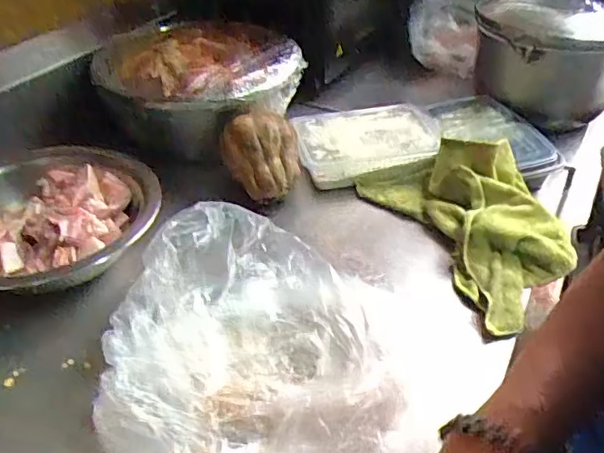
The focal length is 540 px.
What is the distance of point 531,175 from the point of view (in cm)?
69.1

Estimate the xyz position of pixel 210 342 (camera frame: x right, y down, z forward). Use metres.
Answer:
(-0.086, 0.109, 0.504)

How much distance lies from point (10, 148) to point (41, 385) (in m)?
0.285

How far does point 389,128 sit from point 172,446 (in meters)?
0.509

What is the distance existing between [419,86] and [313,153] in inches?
15.27

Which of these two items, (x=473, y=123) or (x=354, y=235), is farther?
(x=473, y=123)

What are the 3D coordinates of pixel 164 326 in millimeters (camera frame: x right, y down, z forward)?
(-127, 92, 495)

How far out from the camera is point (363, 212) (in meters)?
0.687

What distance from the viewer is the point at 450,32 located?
3.129 feet

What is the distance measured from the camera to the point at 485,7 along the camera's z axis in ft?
2.734

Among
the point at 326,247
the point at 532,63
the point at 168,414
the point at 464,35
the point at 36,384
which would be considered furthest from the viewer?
the point at 464,35

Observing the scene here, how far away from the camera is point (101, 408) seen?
43.9 cm

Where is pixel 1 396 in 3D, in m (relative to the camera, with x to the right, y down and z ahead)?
(-0.276, 0.156, 0.494)

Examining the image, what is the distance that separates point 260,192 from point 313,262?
15.0 centimetres

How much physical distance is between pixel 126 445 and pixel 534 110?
723mm

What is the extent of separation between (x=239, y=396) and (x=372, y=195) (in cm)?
33.6

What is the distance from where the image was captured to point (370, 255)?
62.3 centimetres

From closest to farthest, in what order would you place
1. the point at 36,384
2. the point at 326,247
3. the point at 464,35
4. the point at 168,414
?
1. the point at 168,414
2. the point at 36,384
3. the point at 326,247
4. the point at 464,35

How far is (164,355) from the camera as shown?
1.540ft

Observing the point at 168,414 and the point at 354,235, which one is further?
the point at 354,235

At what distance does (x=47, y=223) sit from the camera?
0.556 meters

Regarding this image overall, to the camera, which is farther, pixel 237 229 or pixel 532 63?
pixel 532 63

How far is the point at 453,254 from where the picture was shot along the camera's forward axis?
0.609 metres
